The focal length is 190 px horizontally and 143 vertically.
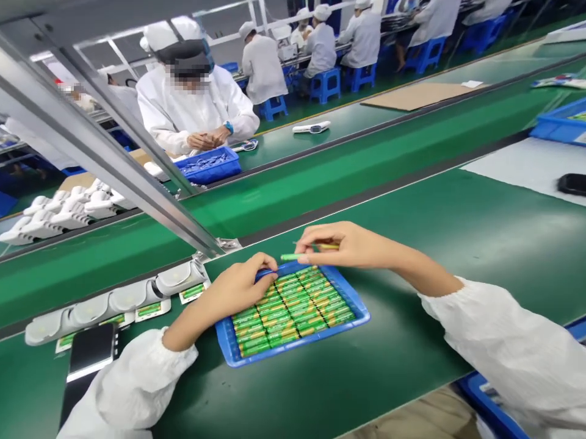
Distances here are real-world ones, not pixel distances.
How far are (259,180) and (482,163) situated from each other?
577mm

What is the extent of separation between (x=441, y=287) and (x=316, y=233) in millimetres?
158

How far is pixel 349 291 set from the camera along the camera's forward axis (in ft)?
0.945

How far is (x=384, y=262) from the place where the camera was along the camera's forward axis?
0.261 m

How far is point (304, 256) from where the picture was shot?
0.265m

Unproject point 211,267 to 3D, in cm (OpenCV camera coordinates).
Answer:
(-19.2, 15.0, 42.0)

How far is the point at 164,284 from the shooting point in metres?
0.302

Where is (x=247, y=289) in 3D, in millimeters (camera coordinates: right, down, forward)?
(-65, 131, 260)

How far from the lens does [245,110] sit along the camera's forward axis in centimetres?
90.2

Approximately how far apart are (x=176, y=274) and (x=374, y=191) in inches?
20.88

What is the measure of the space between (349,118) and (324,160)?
16.83 inches

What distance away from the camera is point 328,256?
260 mm

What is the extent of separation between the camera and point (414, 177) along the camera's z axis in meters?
0.576

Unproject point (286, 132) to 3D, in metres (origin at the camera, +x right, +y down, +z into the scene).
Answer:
(-0.038, -0.548, 0.930)

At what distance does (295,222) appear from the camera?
0.495 metres

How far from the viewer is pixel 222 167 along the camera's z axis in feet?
2.086
